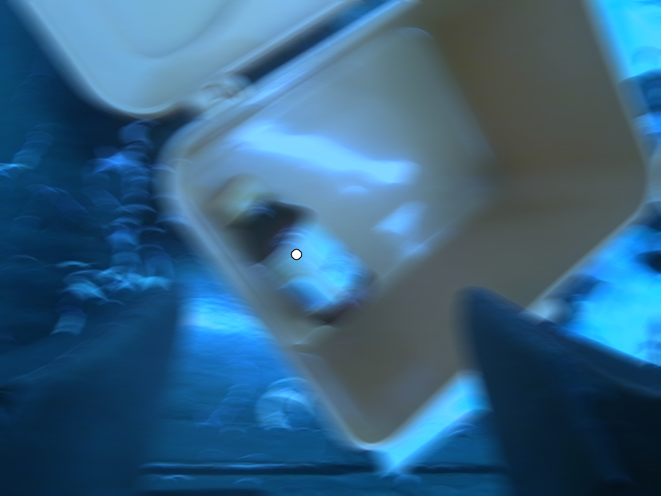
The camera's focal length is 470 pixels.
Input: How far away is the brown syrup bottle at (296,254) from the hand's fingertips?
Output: 0.115 m.
